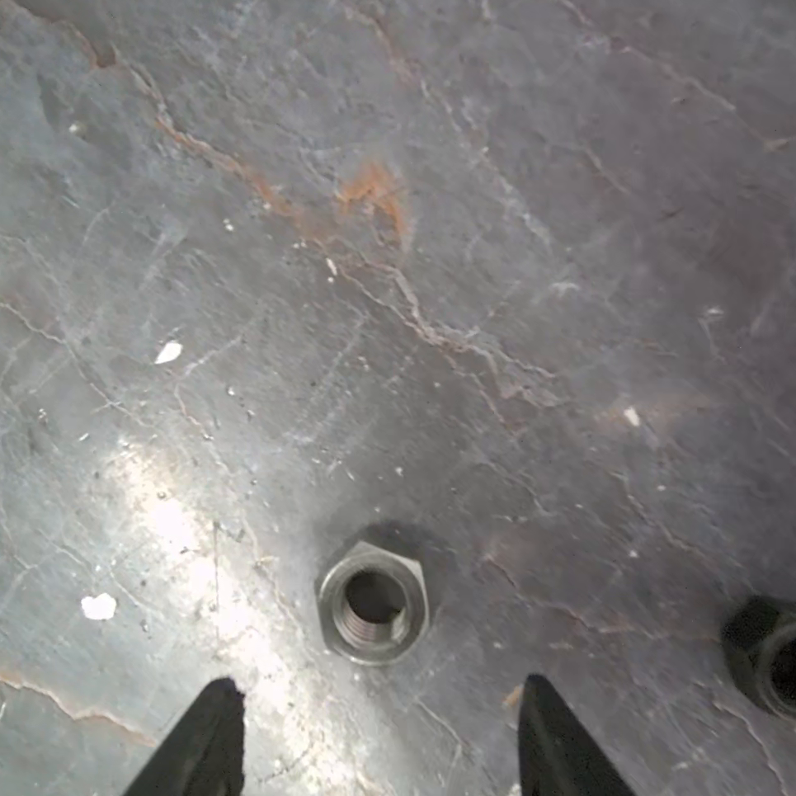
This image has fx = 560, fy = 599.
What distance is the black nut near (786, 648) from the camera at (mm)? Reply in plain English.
The black nut near (786, 648) appears at a camera distance of 120 millimeters.
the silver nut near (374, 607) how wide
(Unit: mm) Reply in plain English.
The real-world width of the silver nut near (374, 607) is close to 24 millimeters.
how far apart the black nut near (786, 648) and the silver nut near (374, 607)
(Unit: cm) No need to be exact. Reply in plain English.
The 3D distance between the black nut near (786, 648) and the silver nut near (374, 607) comes to 9 centimeters.
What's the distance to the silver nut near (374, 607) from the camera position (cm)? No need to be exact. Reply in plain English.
The camera is separated from the silver nut near (374, 607) by 13 centimeters.
